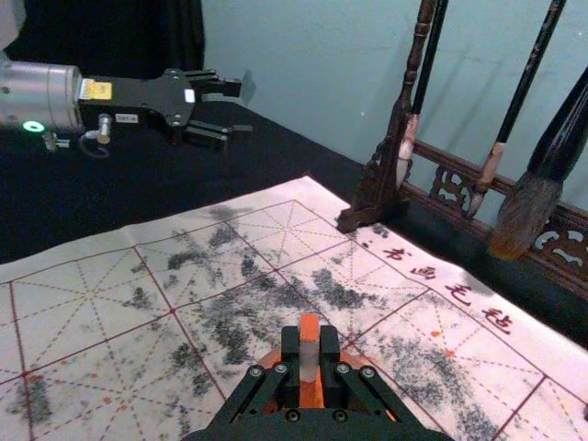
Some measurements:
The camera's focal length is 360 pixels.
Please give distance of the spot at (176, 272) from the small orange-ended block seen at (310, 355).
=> 207 millimetres
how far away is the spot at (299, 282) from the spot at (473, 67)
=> 308 millimetres
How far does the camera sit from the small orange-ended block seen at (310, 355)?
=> 149 millimetres
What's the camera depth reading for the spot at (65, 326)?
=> 265 millimetres
